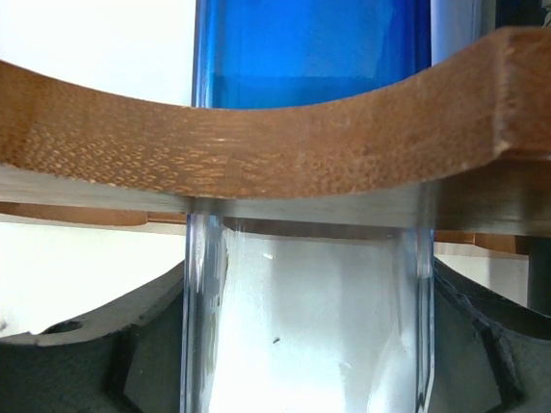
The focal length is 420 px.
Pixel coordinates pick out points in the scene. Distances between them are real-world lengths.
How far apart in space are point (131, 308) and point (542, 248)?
14.3cm

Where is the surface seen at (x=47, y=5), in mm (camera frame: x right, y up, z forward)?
(-128, 114, 246)

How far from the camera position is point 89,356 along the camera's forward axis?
0.063 meters

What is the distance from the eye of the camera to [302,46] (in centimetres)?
10.7

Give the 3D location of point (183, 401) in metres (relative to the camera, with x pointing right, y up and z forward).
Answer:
(-0.022, -0.047, 0.103)

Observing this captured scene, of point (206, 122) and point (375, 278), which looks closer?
point (206, 122)

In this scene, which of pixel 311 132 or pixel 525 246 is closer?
pixel 311 132

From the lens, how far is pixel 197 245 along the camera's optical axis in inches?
4.44

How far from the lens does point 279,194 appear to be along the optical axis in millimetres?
70

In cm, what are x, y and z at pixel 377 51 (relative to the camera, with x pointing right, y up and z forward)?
(2.7, 4.1, 10.7)

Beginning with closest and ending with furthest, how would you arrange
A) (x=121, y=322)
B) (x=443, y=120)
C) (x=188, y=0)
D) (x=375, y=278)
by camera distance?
(x=443, y=120)
(x=121, y=322)
(x=375, y=278)
(x=188, y=0)

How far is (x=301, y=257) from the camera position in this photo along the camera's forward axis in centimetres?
10.7

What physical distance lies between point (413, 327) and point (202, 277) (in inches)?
2.25

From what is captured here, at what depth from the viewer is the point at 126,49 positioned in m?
0.230

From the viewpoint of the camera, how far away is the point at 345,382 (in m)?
0.107

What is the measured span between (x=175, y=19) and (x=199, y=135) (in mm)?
182

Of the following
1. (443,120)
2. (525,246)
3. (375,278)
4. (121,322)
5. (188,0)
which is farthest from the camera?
(188,0)

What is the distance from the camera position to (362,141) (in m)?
0.066

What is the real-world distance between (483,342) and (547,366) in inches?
0.82

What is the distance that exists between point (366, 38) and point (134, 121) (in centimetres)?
6.7

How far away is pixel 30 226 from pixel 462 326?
217 mm

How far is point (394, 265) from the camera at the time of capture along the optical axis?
4.17 inches
